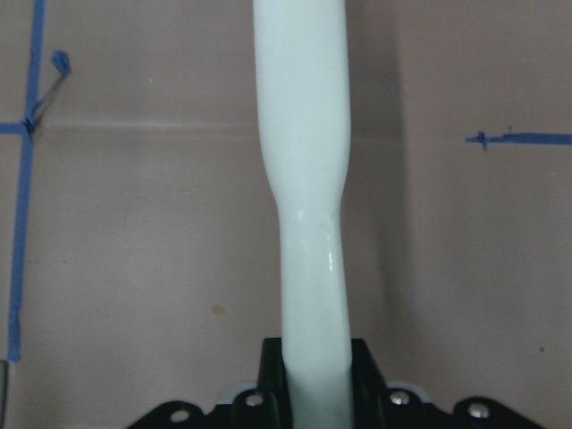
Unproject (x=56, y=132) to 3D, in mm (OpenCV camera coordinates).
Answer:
(-199, -72, 357)

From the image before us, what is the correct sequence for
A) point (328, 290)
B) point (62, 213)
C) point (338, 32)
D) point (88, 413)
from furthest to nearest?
point (62, 213) → point (88, 413) → point (338, 32) → point (328, 290)

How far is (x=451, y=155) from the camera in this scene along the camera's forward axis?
0.358 m

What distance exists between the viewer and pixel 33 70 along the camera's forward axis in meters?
0.363

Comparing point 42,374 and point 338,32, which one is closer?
point 338,32

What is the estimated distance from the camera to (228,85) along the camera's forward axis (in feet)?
1.193

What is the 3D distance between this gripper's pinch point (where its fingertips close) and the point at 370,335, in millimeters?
189

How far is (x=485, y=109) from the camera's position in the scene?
0.363 meters

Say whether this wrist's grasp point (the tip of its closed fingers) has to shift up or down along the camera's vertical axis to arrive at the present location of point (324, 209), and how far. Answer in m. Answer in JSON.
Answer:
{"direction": "up", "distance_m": 0.060}

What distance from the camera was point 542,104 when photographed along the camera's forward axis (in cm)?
36.5

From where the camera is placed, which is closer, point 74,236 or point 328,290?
point 328,290

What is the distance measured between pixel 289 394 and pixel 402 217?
24.0 centimetres

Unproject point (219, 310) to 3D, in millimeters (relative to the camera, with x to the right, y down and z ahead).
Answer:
(-56, 77, 338)

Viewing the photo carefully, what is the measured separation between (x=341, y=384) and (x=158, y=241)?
0.243 meters

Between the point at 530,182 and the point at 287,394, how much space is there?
1.032ft

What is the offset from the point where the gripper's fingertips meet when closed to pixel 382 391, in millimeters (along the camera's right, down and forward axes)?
(14, -7, -42)

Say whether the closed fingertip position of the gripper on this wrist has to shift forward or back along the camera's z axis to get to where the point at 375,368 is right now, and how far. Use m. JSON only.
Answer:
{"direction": "back", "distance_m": 0.027}

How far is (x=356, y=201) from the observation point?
0.351 meters

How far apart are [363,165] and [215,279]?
6.18 inches

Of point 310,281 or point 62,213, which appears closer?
point 310,281

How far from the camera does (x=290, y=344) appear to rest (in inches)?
5.62

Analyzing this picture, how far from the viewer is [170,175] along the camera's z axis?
35.3 cm

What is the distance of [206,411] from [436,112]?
0.315m

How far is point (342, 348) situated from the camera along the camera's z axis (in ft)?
0.468

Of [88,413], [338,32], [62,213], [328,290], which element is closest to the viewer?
[328,290]

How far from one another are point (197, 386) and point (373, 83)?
295mm

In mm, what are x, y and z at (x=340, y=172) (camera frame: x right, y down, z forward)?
(20, -17, 160)
